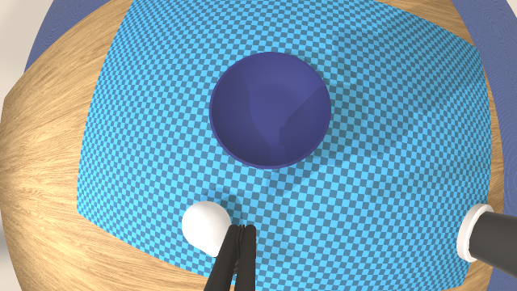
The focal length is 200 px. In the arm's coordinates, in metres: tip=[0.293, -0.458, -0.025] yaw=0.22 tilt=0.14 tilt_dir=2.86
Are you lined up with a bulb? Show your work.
Bulb: at (207, 227)
Going straight down, the gripper lands at: (256, 212)
Error right in the picture ≈ -0.038 m
Error up in the picture ≈ -0.006 m
Picture right, in the arm's axes = (cos(yaw), sin(yaw)) = (cos(0.22), sin(0.22)) = (0.976, 0.218)
Picture up, in the arm's axes = (-sin(yaw), cos(yaw)) = (-0.218, 0.976)
Move = error right × picture right + error up × picture up = -0.038 × (0.976, 0.218) + (-0.006) × (-0.218, 0.976) = (-0.036, -0.014) m
Target = tip + move = (0.293, -0.458) + (-0.036, -0.014) = (0.257, -0.472) m
Distance to move = √((-0.036)² + (-0.014)²) = 0.039 m
Lined up (within 0.02 m)? 0.039 ≥ 0.02, so no
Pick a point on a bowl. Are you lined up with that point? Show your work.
Bowl: at (270, 110)
Going straight down, the gripper lands at: (256, 212)
Error right in the picture ≈ 0.015 m
Error up in the picture ≈ 0.110 m
Picture right, in the arm's axes = (cos(yaw), sin(yaw)) = (cos(0.22), sin(0.22)) = (0.976, 0.218)
Picture up, in the arm's axes = (-sin(yaw), cos(yaw)) = (-0.218, 0.976)
Move = error right × picture right + error up × picture up = 0.015 × (0.976, 0.218) + 0.110 × (-0.218, 0.976) = (-0.009, 0.111) m
Target = tip + move = (0.293, -0.458) + (-0.009, 0.111) = (0.284, -0.347) m
Distance to move = √((-0.009)² + 0.111²) = 0.111 m
Lined up (within 0.02 m)? 0.111 ≥ 0.02, so no
